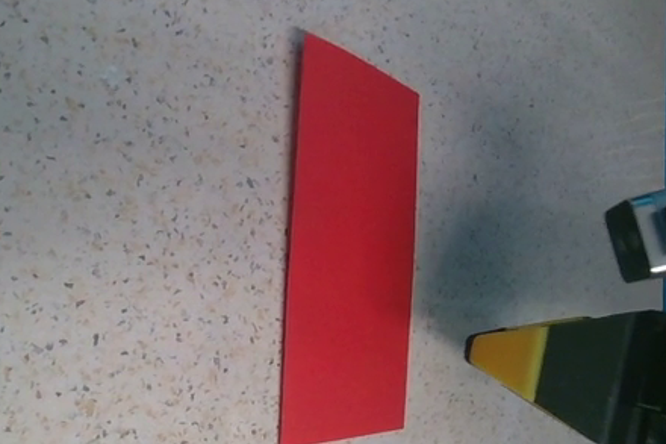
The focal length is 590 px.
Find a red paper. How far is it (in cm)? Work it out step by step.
Location: (354, 187)
Edge pixels: (340, 439), (363, 62)
Span in the image = sqrt((363 - 340)**2 + (439 - 62)**2) = 378 px
Actual span ~ 19.4 cm
Distance = focal length * actual span / span in the image = 590 * 19.4 / 378 = 30.3 cm
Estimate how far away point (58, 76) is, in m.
0.20
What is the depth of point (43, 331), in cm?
20.1
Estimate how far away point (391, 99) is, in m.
0.32
